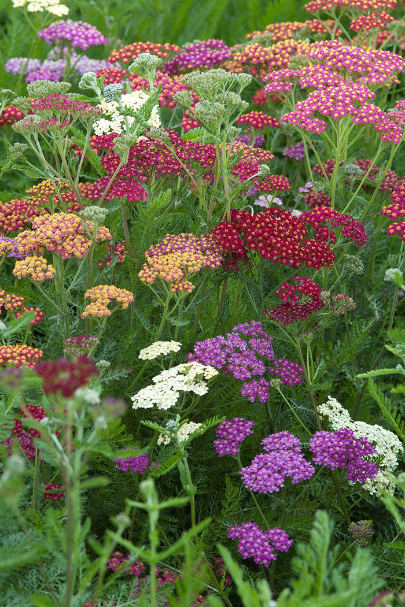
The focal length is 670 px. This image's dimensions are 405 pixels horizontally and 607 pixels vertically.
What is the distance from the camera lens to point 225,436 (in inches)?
115

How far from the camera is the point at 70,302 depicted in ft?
11.4

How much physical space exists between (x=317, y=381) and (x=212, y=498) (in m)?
0.84

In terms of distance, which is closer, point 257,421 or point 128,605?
point 128,605

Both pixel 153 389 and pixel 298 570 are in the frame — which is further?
pixel 153 389

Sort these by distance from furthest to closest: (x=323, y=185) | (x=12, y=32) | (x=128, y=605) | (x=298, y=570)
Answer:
1. (x=12, y=32)
2. (x=323, y=185)
3. (x=128, y=605)
4. (x=298, y=570)

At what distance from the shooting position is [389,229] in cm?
342

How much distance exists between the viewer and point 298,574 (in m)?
2.99

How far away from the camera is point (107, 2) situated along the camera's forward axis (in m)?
6.04

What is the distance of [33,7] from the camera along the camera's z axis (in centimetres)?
492

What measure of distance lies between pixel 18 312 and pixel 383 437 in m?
1.86

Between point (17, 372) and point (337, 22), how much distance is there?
3899 mm

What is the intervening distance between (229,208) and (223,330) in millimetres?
657

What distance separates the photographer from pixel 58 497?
279 cm

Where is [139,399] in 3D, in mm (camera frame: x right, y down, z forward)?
(-264, 402, 2797)

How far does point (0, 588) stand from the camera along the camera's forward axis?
244 cm

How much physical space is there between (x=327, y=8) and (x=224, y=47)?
2.59ft

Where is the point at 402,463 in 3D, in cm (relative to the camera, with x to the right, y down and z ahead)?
(120, 96, 400)

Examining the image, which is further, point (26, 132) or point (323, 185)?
point (323, 185)

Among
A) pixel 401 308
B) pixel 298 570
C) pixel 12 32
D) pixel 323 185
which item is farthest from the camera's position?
pixel 12 32

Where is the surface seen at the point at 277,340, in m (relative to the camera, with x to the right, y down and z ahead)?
(0.39, 0.19, 3.51)

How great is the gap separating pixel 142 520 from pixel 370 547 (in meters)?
1.04

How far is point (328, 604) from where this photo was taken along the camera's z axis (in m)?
1.74
